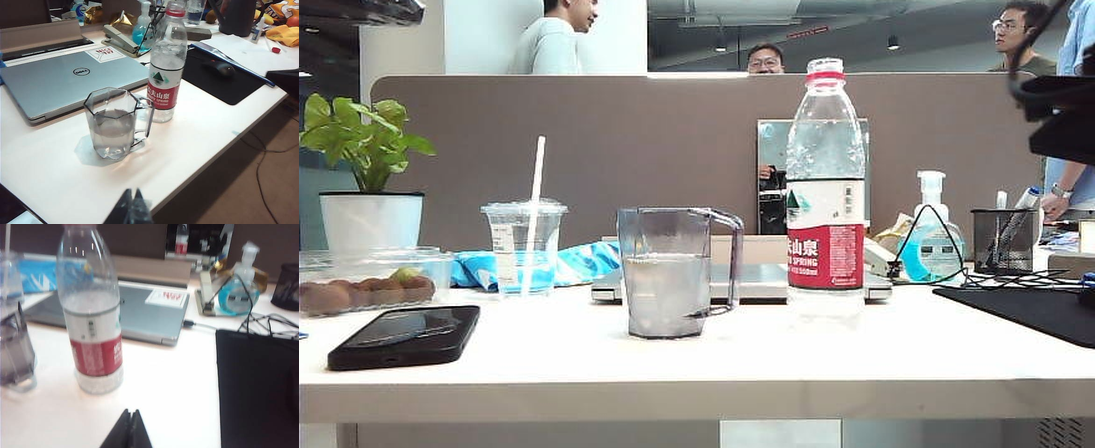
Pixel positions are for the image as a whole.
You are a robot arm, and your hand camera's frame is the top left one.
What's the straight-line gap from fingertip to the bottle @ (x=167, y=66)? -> The gap is 0.301 metres.
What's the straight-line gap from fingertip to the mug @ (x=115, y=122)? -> The gap is 0.212 metres.
